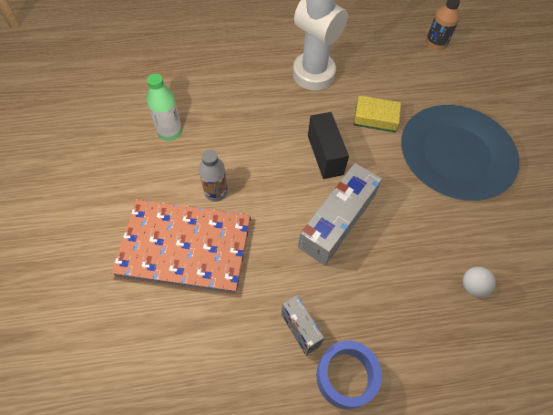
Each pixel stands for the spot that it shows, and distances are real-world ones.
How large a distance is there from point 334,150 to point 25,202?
2.116ft

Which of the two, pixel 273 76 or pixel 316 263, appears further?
pixel 273 76

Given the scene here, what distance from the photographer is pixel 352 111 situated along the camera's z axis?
107.6cm

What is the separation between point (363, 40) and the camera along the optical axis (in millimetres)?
1195

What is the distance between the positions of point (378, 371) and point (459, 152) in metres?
0.54

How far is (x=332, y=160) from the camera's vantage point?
3.033ft

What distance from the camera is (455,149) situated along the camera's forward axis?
1.02 meters

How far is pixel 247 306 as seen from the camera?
843mm

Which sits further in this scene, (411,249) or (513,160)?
(513,160)

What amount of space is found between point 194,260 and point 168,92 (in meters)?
0.35

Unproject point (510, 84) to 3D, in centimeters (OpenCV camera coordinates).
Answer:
(59.1, -31.0, 113.1)

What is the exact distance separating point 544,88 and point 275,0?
745mm

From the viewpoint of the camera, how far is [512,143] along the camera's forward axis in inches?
40.18

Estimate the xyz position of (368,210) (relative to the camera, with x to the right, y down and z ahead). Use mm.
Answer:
(193, 6, 947)

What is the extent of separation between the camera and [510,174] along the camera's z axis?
3.220 feet

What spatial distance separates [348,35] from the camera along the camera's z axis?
1.20 m
